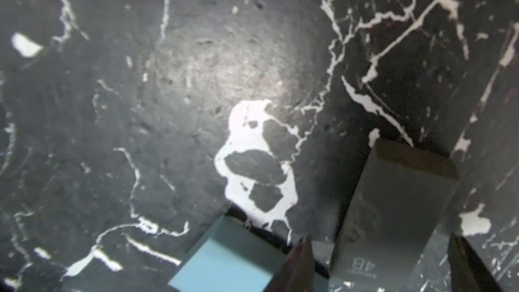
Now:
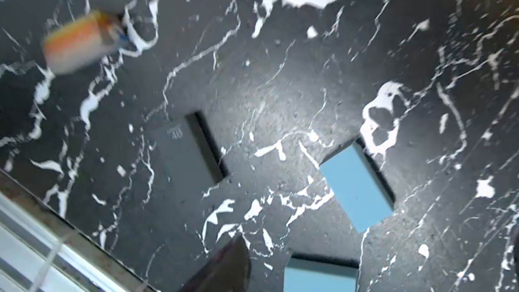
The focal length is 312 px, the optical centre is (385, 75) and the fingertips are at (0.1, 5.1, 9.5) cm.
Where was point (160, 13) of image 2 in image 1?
out of view
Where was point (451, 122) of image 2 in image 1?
[387, 142]
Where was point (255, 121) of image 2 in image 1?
[32, 232]
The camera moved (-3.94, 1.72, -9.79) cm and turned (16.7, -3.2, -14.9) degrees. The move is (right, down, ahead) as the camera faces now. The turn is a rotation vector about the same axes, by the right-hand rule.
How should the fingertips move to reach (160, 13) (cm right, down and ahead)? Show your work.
In image 1: out of view, so can't triangulate
Depth ≈ 18.8 cm
Right of the camera ≈ -13.6 cm
Down from the camera ≈ -3.5 cm
Offset = (right, down, depth) - fingertips = (-13.6, -3.5, 18.8) - (0.1, 5.1, 9.5) = (-13.7, -8.6, 9.3) cm
Between the fingers? no
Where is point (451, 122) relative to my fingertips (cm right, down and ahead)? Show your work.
In image 1: (387, 142)
Lens distortion: small
Corrected for the turn = (387, 142) rotated by (-16.7, 3.2, 14.9) degrees = (374, 246)
Parallax in y = 246 - 122 = 124 px
Pixels from centre = 246 - 75 = 171 px
Depth = (focal length × move down - pixels from centre × move ahead) / parallax = (312 × 1.72 - 171 × (-9.79)) / 124 = (536.64 - (-1674.09)) / 124 = 2210.73 / 124 = 17.8 cm
Right of the camera ≈ 3.7 cm
Down from the camera ≈ 2.5 cm
Offset = (right, down, depth) - fingertips = (3.7, 2.5, 17.8) - (0.1, 5.1, 9.5) = (3.6, -2.6, 8.3) cm
Between the fingers? no
